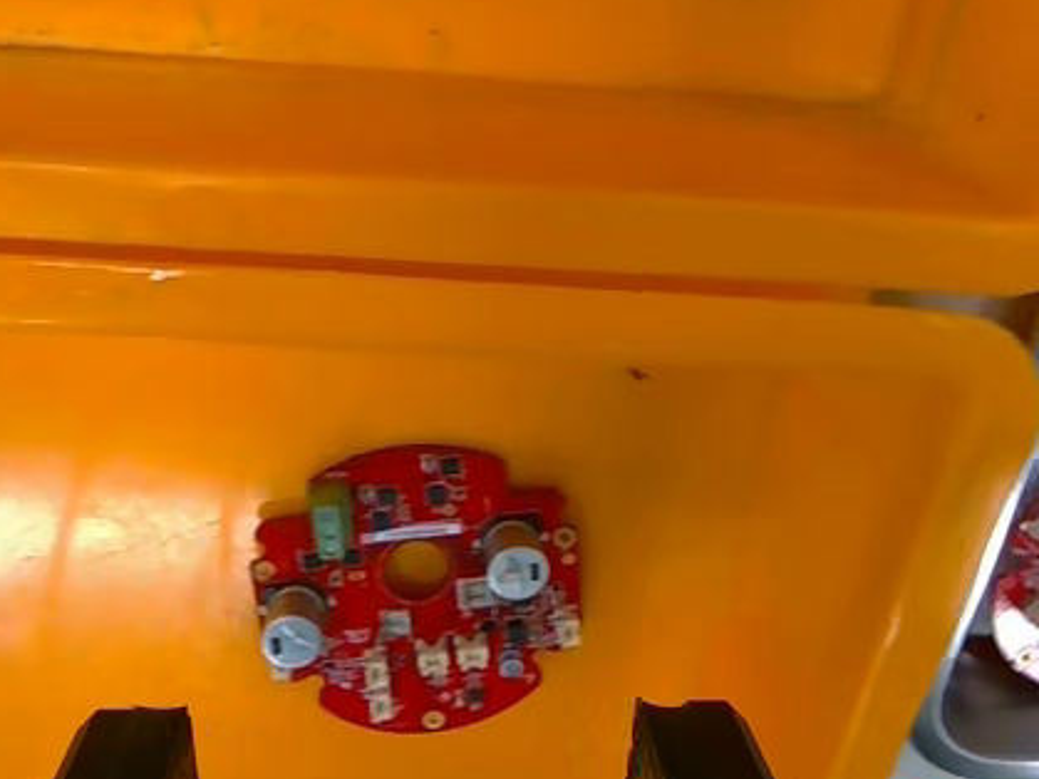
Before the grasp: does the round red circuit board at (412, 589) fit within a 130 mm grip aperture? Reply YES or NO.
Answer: YES
